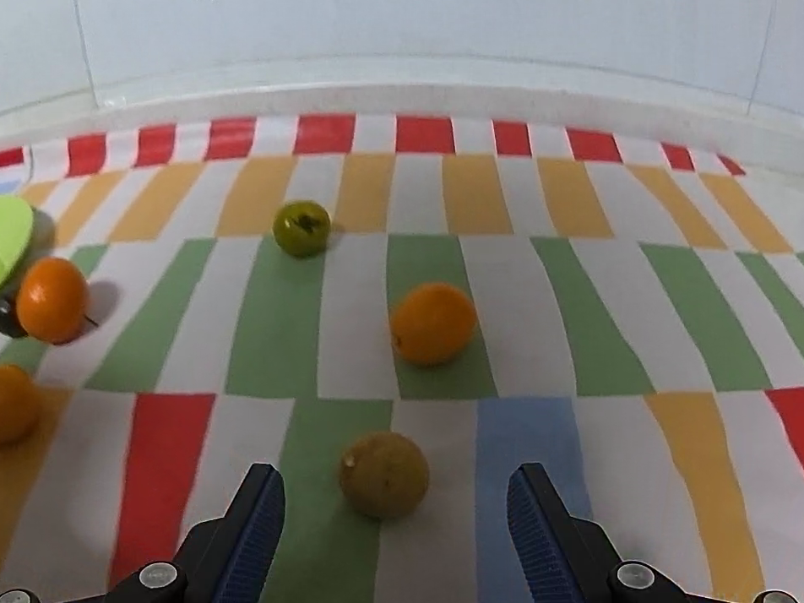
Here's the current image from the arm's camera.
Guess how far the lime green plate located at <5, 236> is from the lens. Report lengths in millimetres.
Close to 272 millimetres.
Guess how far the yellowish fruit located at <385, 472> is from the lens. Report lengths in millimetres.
Close to 150 millimetres.
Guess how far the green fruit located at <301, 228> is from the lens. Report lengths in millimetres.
Close to 252 millimetres.
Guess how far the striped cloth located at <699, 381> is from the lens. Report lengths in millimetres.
Close to 203 millimetres.
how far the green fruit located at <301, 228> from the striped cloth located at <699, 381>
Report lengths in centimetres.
Close to 20.2 centimetres.
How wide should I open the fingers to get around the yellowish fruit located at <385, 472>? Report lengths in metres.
Probably around 0.027 metres.
